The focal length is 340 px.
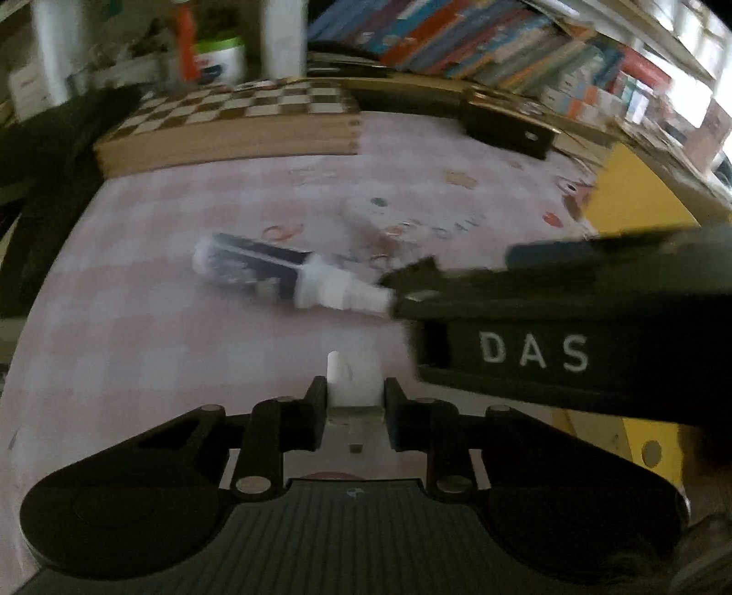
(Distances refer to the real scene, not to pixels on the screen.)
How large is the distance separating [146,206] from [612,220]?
0.37 m

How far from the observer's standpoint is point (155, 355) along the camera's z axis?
17.2 centimetres

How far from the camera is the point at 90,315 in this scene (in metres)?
0.18

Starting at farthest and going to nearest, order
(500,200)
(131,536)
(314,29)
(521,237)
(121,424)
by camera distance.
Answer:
(314,29)
(500,200)
(521,237)
(121,424)
(131,536)

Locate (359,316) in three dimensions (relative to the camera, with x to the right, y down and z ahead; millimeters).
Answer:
(3, 7, 202)

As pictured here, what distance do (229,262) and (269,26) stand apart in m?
0.34

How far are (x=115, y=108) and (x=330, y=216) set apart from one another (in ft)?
1.14

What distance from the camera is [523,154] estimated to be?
15.21 inches

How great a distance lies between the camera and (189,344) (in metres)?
0.18

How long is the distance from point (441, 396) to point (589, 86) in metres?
0.64

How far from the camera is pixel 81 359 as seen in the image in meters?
0.16

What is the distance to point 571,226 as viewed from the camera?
0.29 metres

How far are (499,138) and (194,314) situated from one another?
0.40 metres

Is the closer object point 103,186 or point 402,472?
point 402,472

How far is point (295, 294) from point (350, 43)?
444 millimetres

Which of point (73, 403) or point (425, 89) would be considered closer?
point (73, 403)

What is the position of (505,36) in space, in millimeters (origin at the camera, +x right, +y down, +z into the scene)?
(252, -443, 393)

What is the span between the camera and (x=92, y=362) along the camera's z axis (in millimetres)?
163

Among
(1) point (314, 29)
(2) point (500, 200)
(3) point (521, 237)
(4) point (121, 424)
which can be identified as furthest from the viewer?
(1) point (314, 29)

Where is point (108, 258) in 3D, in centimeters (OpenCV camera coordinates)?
(-19.1, -3.6, 21.6)

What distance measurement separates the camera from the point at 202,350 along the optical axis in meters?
0.18

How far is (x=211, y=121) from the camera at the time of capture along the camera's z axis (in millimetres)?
272

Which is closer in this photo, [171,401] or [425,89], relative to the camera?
[171,401]
